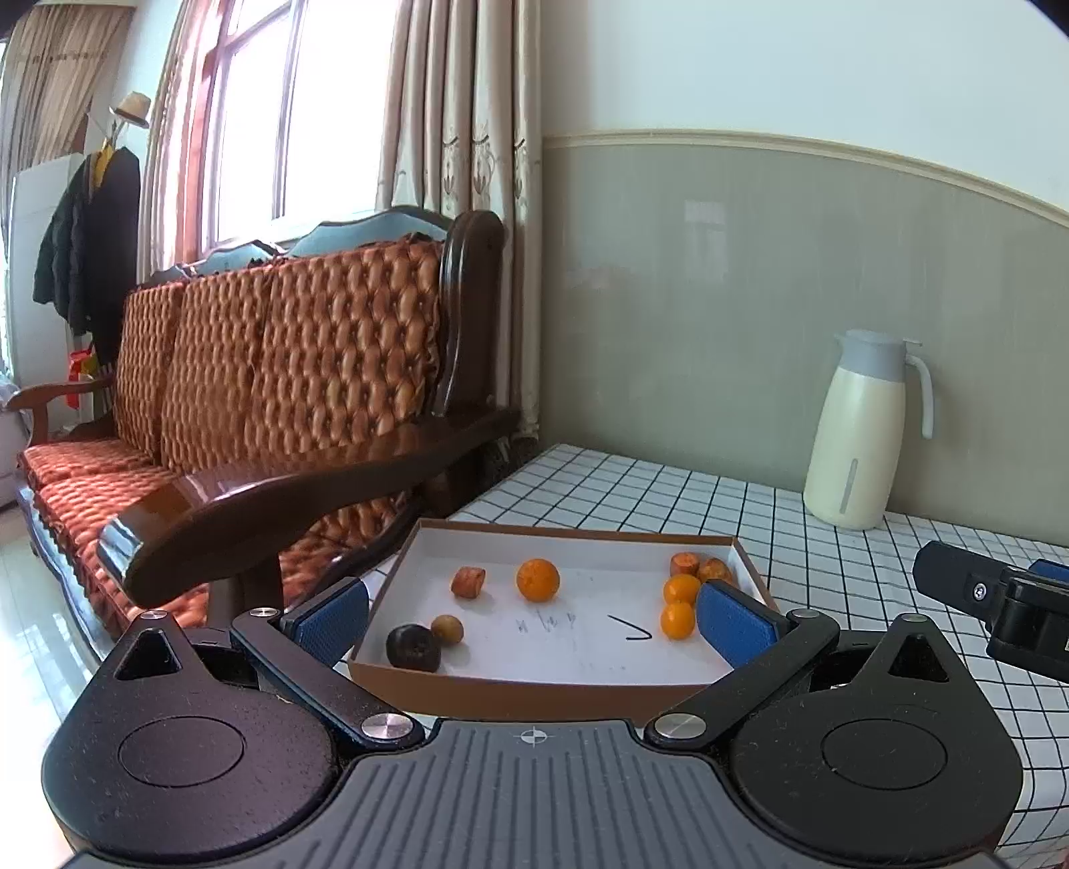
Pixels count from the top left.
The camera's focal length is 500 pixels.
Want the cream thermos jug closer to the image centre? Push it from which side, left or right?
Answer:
right
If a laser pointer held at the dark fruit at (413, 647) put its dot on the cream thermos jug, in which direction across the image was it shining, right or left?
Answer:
right
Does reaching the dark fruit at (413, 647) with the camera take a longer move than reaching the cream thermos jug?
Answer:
no
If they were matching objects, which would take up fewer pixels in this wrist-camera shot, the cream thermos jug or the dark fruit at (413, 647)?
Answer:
the cream thermos jug
